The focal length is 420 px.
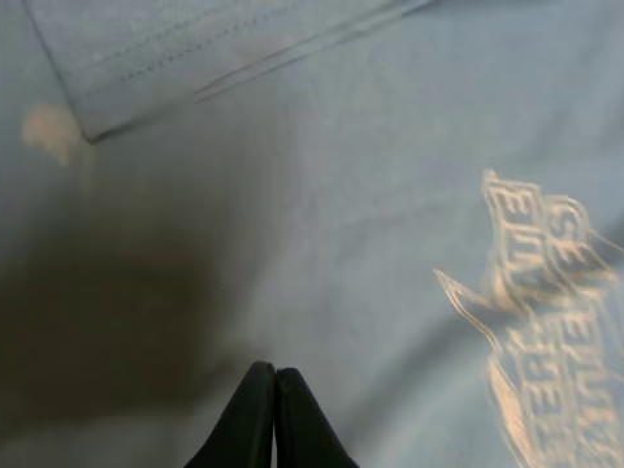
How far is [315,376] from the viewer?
122mm

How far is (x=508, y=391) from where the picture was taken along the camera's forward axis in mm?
138

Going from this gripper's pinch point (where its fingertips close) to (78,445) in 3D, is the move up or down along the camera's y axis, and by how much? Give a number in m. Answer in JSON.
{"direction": "down", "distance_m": 0.022}

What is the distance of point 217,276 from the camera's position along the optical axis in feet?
0.373

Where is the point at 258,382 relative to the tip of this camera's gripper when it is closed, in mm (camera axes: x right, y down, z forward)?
(-2, -5, -14)

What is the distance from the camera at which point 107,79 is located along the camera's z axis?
10.5 centimetres

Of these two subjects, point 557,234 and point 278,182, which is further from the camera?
point 557,234

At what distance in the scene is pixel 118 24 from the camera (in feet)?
0.347

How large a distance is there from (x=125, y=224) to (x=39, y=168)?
1.00 inches

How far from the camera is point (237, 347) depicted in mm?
116

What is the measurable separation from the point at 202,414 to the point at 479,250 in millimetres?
95

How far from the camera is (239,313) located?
0.116 metres

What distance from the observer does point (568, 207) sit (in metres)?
0.142

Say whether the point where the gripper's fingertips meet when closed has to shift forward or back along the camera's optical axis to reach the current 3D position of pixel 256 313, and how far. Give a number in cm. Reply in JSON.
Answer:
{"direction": "forward", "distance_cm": 2.2}

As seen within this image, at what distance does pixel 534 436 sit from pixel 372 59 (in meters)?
0.129

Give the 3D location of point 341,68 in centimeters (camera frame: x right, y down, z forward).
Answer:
(0.8, -4.7, 12.2)

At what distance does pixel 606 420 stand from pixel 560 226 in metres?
0.068

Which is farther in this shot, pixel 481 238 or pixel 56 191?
pixel 481 238

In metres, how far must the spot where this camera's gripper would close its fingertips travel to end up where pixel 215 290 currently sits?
0.032

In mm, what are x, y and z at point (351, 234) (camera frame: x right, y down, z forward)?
(11, 0, 123)

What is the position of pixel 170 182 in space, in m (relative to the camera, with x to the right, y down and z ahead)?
(-0.038, -0.014, 0.110)

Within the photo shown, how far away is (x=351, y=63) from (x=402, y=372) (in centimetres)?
9.2

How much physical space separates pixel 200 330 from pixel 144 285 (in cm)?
1.9

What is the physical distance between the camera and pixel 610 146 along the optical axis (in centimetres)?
14.6
